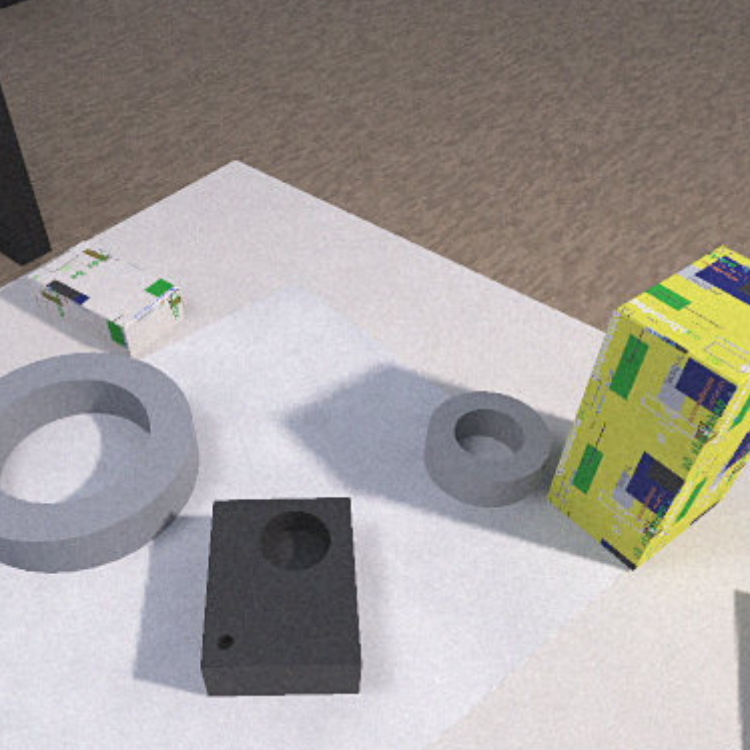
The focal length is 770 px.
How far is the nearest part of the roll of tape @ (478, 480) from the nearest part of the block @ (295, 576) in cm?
4.9 cm
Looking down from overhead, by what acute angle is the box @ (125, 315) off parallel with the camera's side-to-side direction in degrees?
33°
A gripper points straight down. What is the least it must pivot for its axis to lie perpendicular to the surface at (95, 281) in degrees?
0°
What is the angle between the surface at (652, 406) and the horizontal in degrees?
90°
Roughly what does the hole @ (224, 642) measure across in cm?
0.6 cm
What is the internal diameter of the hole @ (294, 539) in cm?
2.9 cm
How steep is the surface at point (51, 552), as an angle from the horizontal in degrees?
90°
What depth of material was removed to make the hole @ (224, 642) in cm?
0.6 cm
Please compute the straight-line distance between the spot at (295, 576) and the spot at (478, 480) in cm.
9.6 cm
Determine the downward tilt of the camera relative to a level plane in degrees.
43°
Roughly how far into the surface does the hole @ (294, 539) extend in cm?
1.4 cm
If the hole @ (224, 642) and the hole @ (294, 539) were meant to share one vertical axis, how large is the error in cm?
5.2 cm
